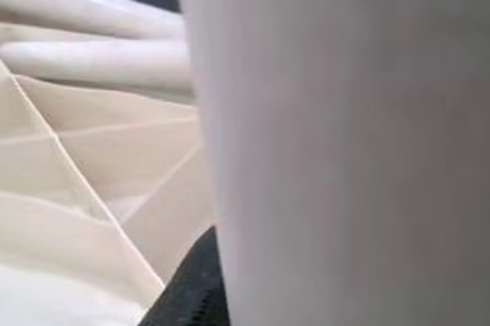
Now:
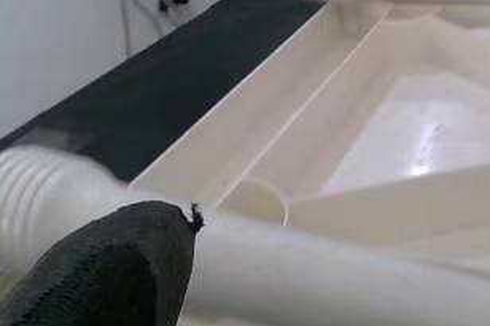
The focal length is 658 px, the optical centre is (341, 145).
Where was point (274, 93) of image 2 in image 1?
out of view
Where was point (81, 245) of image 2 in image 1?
on the gripper
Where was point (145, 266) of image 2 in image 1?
on the gripper
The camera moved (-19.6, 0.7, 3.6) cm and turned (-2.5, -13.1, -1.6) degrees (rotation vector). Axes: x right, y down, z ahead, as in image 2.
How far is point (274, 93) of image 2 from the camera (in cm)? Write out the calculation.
In image 1: out of view, so can't triangulate
Estimated depth ≈ 38.9 cm
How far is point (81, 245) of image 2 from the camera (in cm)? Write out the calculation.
In image 1: it moves with the camera, so can't triangulate
Estimated depth ≈ 8.0 cm
